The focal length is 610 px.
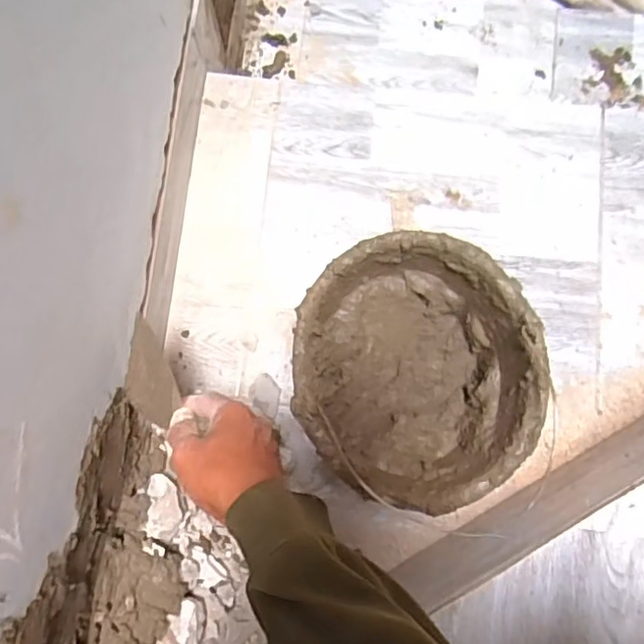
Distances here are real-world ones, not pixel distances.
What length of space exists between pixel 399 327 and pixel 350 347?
0.073 meters

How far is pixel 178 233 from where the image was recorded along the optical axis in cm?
70.7

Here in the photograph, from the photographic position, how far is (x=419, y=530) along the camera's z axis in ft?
2.171

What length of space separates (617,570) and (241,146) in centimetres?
59.3

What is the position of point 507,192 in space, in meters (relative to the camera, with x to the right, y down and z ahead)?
(0.222, -0.155, 0.728)

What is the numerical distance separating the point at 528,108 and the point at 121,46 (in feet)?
1.639

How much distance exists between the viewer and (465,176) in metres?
0.736

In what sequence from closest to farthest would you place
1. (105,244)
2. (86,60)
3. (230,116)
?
(86,60), (105,244), (230,116)

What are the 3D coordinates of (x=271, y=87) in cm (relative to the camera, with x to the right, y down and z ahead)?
(-6.3, -29.1, 75.4)

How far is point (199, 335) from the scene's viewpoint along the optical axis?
70.2cm

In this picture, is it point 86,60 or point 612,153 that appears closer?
point 86,60

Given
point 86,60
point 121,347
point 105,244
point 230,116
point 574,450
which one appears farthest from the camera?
point 230,116

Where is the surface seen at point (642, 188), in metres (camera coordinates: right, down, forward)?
(0.382, -0.158, 0.723)

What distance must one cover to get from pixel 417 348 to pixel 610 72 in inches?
24.09

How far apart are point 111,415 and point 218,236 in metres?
0.261

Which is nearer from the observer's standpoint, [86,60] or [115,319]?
[86,60]

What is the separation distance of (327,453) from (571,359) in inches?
13.02

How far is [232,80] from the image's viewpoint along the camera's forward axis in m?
0.753

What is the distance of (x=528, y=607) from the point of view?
1.580ft

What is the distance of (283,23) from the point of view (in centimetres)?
96.3

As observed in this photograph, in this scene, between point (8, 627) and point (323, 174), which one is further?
point (323, 174)

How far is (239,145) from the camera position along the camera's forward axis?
0.746m

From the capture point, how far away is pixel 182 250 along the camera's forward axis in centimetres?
71.6
